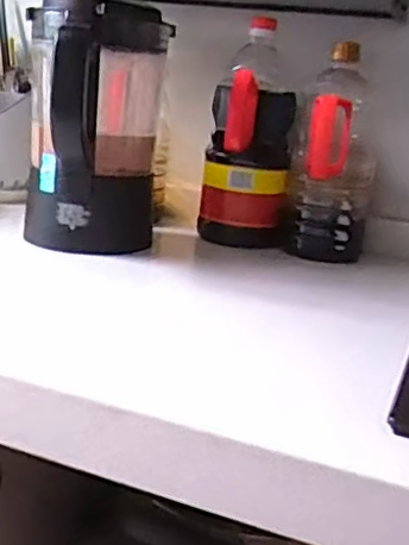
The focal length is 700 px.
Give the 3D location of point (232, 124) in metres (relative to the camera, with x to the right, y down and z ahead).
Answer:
(0.033, -0.175, 0.821)

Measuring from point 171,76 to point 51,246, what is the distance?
0.335 metres

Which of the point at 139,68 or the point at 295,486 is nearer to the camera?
the point at 295,486

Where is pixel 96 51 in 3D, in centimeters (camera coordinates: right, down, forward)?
(-10.7, -21.9, 68.7)

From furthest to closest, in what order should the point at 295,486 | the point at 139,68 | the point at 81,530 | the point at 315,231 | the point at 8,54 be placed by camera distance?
the point at 8,54 > the point at 315,231 > the point at 139,68 > the point at 81,530 > the point at 295,486

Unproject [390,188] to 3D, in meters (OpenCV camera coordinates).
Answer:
(0.273, -0.123, 1.014)

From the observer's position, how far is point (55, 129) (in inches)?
26.59

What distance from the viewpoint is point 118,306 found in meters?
0.744

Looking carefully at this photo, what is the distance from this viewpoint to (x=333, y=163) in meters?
0.802

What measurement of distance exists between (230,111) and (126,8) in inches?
7.07

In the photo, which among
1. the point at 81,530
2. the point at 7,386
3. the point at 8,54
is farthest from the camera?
the point at 8,54

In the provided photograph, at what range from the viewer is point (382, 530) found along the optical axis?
1.246 feet

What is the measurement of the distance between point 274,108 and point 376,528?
596mm

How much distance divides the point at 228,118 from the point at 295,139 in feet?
0.279

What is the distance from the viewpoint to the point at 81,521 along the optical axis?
64.2 cm

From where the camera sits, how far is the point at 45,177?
747mm

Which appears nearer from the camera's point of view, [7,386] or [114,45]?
[7,386]

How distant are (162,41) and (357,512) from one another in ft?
1.788

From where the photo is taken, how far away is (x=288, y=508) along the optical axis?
0.402 m

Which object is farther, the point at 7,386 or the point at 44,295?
the point at 44,295

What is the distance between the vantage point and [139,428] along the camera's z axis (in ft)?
1.419

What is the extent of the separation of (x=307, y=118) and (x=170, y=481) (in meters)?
0.513

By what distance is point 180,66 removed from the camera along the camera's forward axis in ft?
3.129
